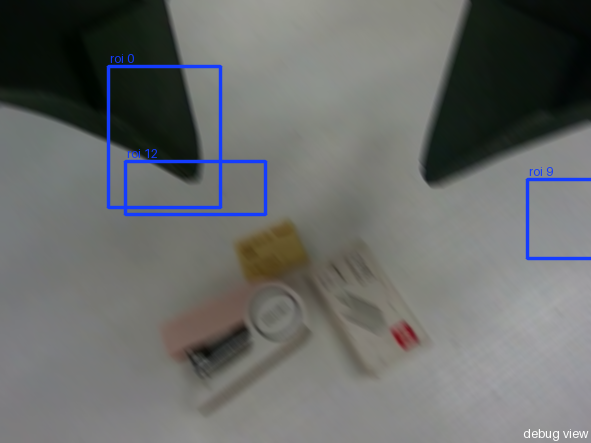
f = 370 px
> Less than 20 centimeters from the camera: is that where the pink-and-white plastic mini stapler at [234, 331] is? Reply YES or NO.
YES
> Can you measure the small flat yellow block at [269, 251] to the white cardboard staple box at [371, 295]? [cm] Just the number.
5.2
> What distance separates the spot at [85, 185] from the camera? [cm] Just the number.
22.4
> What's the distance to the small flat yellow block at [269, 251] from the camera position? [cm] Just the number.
18.2
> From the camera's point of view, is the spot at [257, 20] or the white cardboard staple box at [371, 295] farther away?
spot at [257, 20]
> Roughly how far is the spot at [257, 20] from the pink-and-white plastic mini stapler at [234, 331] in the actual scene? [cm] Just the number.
20.7
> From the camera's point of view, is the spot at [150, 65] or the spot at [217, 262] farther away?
spot at [217, 262]
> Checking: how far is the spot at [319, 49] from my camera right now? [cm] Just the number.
23.5
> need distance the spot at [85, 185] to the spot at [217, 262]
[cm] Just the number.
10.0
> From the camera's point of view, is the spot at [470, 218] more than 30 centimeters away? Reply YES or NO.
NO
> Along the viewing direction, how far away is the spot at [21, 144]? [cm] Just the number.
24.3
